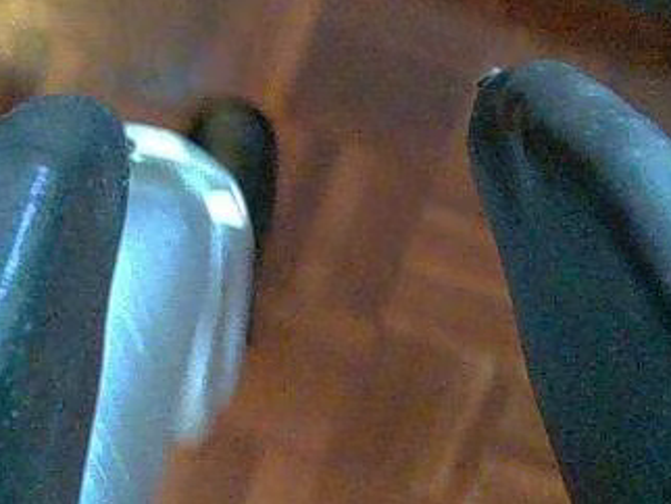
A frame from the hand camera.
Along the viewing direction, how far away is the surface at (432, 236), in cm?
67.4 cm
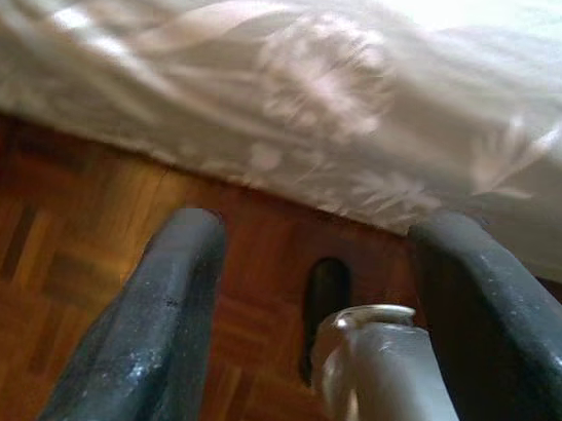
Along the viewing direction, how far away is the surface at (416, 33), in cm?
24.9 cm
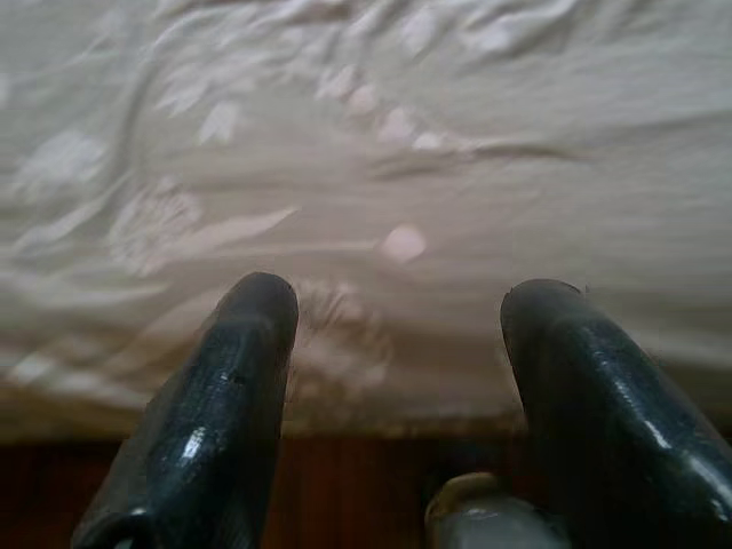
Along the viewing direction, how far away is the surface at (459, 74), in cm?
27.9 cm
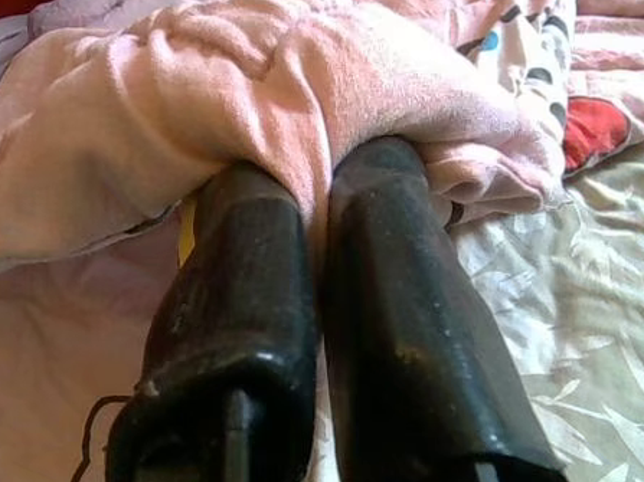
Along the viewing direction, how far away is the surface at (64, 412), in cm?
29.6 cm
